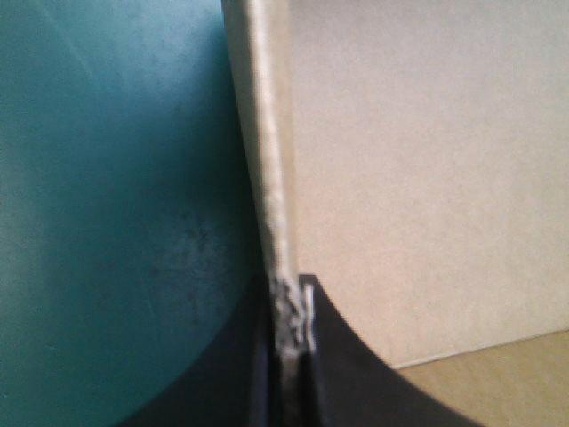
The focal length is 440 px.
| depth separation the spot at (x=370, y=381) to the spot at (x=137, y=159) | 11.5 centimetres. |
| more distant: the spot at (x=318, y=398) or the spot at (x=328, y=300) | The spot at (x=328, y=300). |
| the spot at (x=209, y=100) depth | 18.7 centimetres. |
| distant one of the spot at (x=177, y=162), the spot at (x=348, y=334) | The spot at (x=177, y=162). |
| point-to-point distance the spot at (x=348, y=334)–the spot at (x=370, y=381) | 1.6 centimetres. |
